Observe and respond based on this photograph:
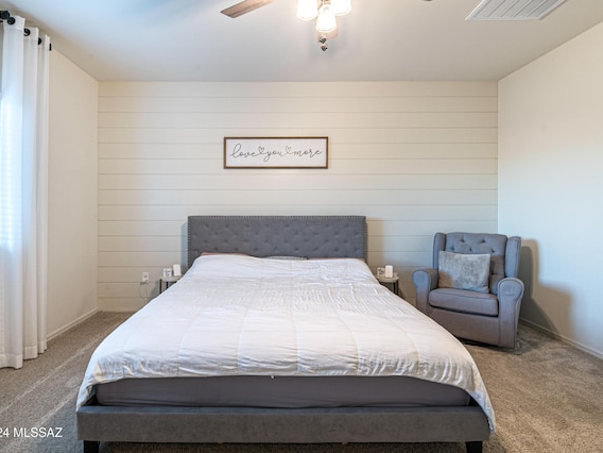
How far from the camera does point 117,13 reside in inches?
105

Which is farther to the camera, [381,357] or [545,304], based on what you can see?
[545,304]

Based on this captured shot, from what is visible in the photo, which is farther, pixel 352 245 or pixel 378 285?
pixel 352 245

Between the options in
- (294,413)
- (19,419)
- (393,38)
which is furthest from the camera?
(393,38)

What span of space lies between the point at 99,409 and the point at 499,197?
4.39 m

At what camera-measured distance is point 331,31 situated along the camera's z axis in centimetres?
218

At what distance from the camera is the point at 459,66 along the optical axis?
11.7 feet

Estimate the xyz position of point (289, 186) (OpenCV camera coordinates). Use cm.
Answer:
(-14, -49, 400)

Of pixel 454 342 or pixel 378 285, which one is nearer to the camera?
pixel 454 342

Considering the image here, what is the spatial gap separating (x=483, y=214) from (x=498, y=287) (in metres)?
1.38

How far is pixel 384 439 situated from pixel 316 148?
123 inches

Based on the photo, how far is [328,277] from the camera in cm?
325

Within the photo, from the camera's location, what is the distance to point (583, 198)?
2940 mm

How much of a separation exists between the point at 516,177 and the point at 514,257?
1078mm

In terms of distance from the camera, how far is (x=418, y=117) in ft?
13.1

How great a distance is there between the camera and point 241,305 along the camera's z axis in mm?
2277

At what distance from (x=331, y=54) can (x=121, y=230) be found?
124 inches

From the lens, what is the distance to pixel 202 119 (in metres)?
4.01

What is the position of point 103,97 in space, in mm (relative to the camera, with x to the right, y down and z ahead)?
(-2392, -1562, 4022)

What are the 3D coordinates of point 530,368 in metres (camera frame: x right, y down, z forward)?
(1.87, 1.16, 2.61)

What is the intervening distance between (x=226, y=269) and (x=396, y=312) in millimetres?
1838

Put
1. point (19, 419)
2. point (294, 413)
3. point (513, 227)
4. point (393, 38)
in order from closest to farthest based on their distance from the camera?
point (294, 413) < point (19, 419) < point (393, 38) < point (513, 227)

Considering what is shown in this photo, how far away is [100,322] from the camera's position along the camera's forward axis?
3.69 metres
